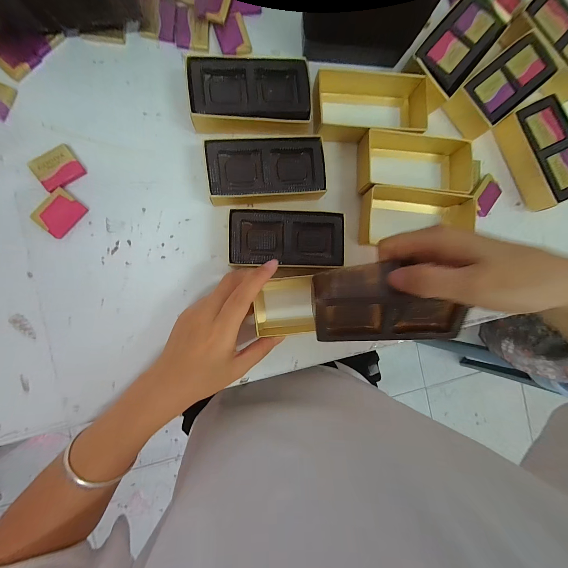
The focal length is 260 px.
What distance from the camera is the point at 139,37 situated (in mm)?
263

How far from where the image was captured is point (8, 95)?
245 millimetres

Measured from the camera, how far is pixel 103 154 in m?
0.257

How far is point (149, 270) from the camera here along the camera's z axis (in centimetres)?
26.3

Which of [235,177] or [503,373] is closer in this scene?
[235,177]

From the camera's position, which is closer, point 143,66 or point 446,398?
point 143,66

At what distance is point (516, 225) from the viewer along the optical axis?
0.317 metres

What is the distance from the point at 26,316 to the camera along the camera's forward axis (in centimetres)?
24.8

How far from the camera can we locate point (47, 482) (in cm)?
22.2

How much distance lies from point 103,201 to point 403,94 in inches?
13.45

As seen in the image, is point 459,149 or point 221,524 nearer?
point 221,524

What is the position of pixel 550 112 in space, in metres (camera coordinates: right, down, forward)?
(0.296, -0.190, 0.285)

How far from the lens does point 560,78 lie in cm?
28.7

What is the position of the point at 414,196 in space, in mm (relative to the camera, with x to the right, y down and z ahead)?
(149, -100, 294)

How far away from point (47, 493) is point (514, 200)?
56.7cm

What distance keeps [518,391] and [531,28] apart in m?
1.291

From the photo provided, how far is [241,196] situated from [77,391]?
25.3cm

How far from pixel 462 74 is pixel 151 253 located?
37.5cm

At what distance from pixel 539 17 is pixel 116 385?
60.5cm

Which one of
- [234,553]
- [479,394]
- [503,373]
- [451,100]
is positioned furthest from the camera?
[479,394]

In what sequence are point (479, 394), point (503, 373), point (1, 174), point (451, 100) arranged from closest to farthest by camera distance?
1. point (1, 174)
2. point (451, 100)
3. point (503, 373)
4. point (479, 394)

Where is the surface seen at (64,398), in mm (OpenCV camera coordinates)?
(-216, 112, 253)

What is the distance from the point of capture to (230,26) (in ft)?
0.879
